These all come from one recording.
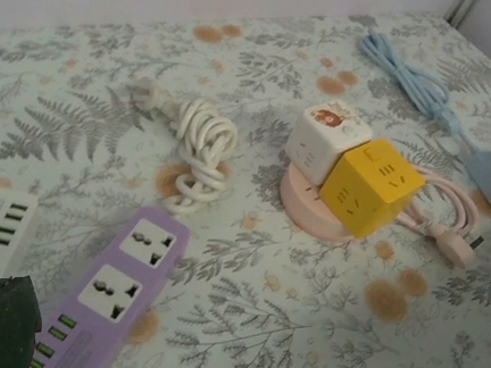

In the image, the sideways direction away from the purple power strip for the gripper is right.
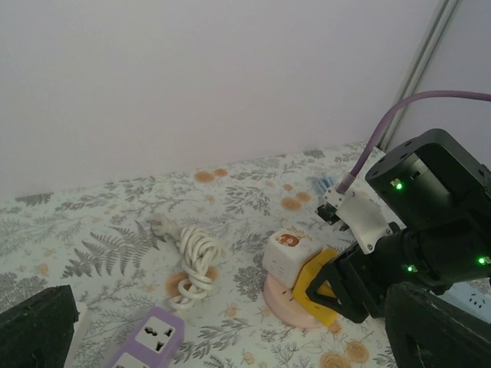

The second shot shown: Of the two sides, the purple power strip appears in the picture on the left.
